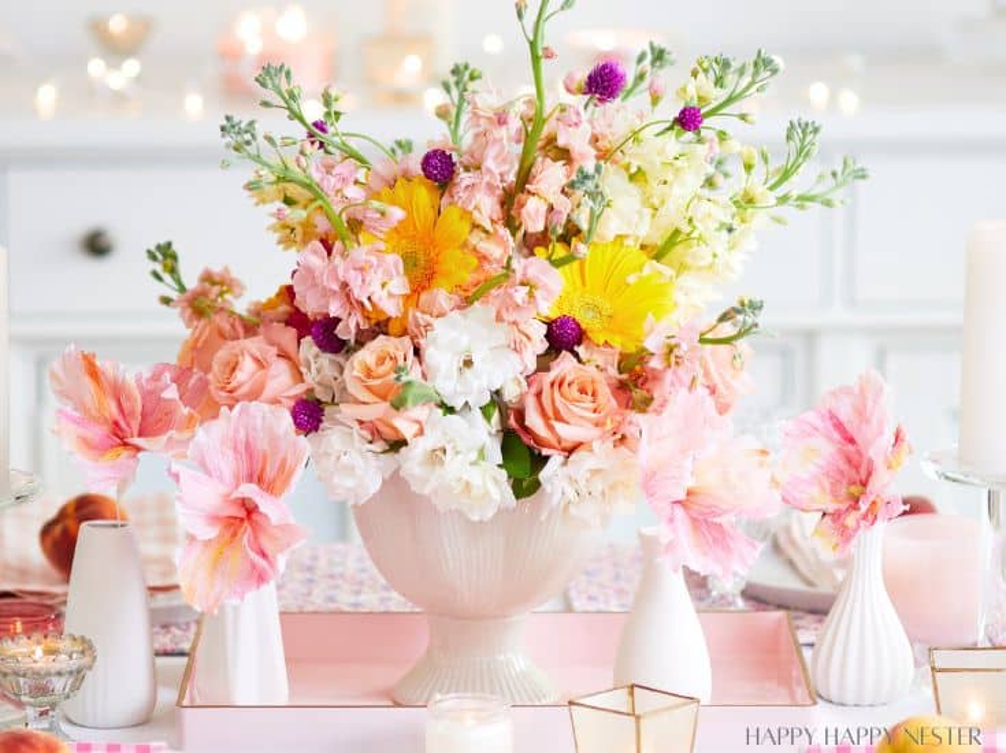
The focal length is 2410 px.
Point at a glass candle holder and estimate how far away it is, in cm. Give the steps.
Pixel: (935, 578)
Edges: (924, 514), (947, 645)
Apparent size = √((947 − 924)² + (645 − 514)²) = 133 px
Actual size ≈ 11.0 cm
Distance = focal length × actual size / apparent size = 2410 × 11.0 / 133 = 199.3 cm
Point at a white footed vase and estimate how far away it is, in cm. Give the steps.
Pixel: (474, 586)
Edges: (400, 477), (542, 701)
Apparent size = √((542 − 400)² + (701 − 477)²) = 265 px
Actual size ≈ 19.2 cm
Distance = focal length × actual size / apparent size = 2410 × 19.2 / 265 = 174.6 cm
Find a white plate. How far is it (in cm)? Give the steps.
Pixel: (784, 585)
Edges: (752, 568), (830, 608)
Apparent size = √((830 − 752)² + (608 − 568)²) = 88 px
Actual size ≈ 7.9 cm
Distance = focal length × actual size / apparent size = 2410 × 7.9 / 88 = 216.4 cm
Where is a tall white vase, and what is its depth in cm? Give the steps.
Pixel: (112, 627)
Edges: (104, 520), (118, 726)
Apparent size = √((118 − 104)² + (726 − 520)²) = 206 px
Actual size ≈ 15.2 cm
Distance = focal length × actual size / apparent size = 2410 × 15.2 / 206 = 177.8 cm
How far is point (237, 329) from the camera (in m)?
1.791
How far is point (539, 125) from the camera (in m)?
1.690
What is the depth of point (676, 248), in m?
1.734
